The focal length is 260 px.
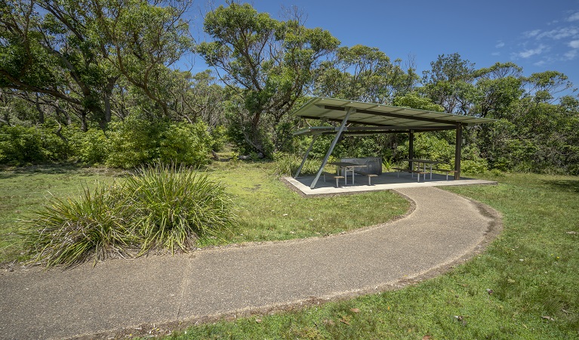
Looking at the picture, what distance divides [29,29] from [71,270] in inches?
713

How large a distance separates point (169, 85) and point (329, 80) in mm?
11417

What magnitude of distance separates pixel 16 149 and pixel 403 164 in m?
20.9

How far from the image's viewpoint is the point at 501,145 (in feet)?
48.0

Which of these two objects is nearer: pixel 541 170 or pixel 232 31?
pixel 541 170

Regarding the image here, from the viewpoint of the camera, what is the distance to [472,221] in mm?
5379

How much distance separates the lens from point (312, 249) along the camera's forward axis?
3.99m

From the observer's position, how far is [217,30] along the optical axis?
56.4ft

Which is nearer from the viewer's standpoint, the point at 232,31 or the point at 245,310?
the point at 245,310

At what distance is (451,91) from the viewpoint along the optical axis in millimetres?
17125

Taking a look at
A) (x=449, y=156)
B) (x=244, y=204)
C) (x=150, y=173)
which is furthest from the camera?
(x=449, y=156)

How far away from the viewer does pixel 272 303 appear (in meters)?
2.67

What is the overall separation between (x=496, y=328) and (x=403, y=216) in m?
3.50

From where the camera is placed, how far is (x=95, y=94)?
53.3ft

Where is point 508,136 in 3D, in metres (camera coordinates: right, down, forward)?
(12.20, -1.87, 14.73)

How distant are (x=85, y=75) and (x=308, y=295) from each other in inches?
744

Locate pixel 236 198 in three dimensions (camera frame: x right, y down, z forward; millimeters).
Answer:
(-1480, 793, 7398)

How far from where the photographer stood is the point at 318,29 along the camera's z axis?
682 inches

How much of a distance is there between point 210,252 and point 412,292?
8.90 ft

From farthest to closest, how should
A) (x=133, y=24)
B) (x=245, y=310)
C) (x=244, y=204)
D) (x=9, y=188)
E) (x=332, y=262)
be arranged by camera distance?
1. (x=133, y=24)
2. (x=9, y=188)
3. (x=244, y=204)
4. (x=332, y=262)
5. (x=245, y=310)

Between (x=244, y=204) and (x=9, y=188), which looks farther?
(x=9, y=188)

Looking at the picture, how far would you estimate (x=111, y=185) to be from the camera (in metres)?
4.82

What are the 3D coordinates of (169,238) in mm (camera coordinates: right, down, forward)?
(-1826, 1039, 4020)
